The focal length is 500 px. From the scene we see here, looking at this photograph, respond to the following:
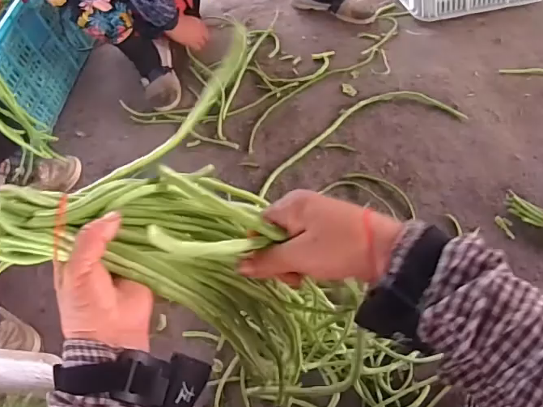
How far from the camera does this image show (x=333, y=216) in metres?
0.34

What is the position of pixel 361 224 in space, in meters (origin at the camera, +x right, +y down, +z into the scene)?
(0.062, 0.013, 0.336)

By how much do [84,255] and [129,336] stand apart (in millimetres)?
65

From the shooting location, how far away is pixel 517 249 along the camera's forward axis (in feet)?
2.57

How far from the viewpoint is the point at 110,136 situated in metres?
1.12

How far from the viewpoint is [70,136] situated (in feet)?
3.79

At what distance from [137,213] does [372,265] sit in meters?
0.18

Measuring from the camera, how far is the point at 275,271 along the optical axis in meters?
0.36

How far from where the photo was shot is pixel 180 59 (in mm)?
1152

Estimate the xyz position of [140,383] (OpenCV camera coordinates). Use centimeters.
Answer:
(-8.6, 12.0, 30.9)

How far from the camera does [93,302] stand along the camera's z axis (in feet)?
1.04

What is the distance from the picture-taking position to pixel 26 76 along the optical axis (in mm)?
1081

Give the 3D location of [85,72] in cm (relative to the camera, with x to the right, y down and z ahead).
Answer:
(-48.9, -36.8, 125.7)

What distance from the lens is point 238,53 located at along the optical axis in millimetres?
1157
